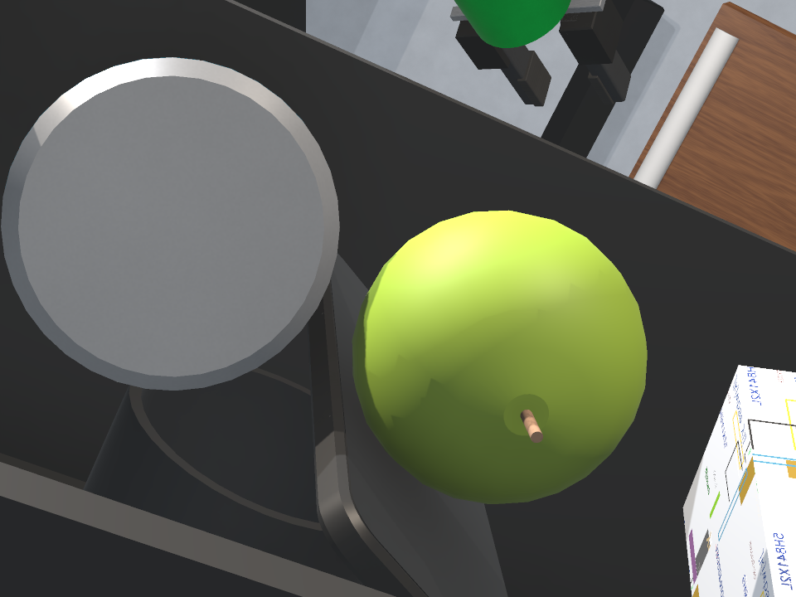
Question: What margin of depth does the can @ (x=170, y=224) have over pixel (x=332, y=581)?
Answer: 0.159 meters

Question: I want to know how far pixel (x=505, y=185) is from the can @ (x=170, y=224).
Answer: 0.159 meters

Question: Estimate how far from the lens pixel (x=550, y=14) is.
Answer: 0.846 meters

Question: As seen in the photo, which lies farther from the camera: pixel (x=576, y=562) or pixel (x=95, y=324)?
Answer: pixel (x=576, y=562)

